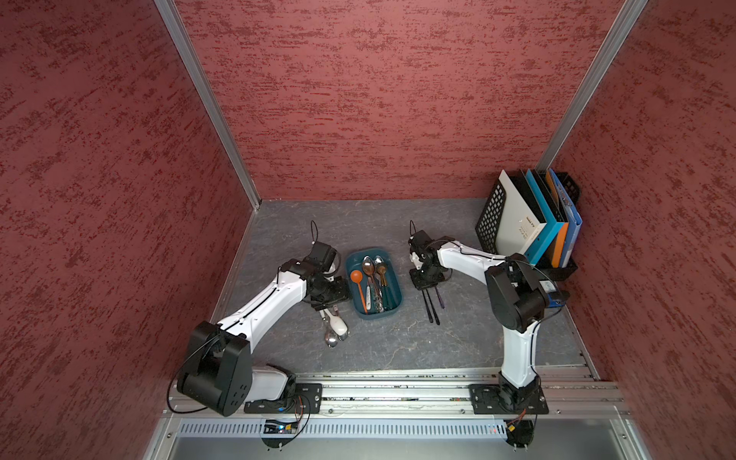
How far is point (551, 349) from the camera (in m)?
0.84
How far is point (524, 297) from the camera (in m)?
0.54
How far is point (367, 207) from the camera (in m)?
1.22
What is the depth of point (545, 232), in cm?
80.1
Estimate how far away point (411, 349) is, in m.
0.84
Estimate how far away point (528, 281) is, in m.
0.55
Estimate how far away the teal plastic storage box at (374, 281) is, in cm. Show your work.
Physical size ~ 23.8 cm
Edge pixels: (366, 247), (381, 315)
Apparent size = sqrt((381 - 366)**2 + (315 - 247)**2) = 70 px
Focal length ~ 280 px
Depth = focal length * physical size / apparent size = 280 * 23.8 / 70 = 95.2 cm
